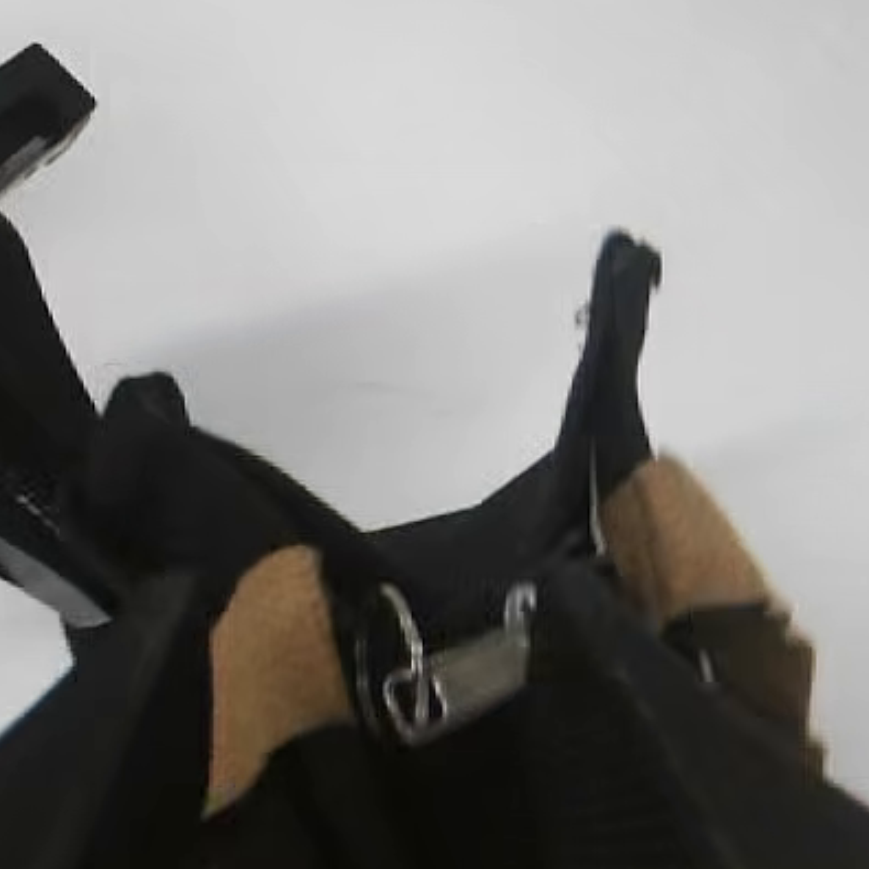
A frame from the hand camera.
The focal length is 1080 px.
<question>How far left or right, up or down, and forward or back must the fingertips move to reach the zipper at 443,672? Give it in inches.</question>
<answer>right 0.4 in / down 0.8 in / forward 0.9 in</answer>
